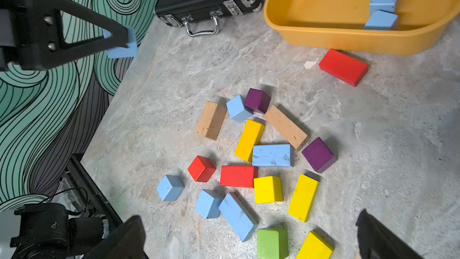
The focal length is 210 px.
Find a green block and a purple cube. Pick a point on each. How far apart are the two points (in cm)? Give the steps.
Green block: at (272, 240), depth ≈ 26.2 cm
Purple cube: at (319, 155), depth ≈ 26.8 cm
Gap in the image plane ≈ 11.2 cm
Depth gap = 26.8 − 26.2 = 0.6 cm
Distance = √(gap in the image plane² + depth gap²) = √(11.2² + 0.6²) = 11.2 cm
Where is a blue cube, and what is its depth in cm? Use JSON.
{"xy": [209, 200], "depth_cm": 32.3}
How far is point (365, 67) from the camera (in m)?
0.290
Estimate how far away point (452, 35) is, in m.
0.267
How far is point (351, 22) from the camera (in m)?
0.337
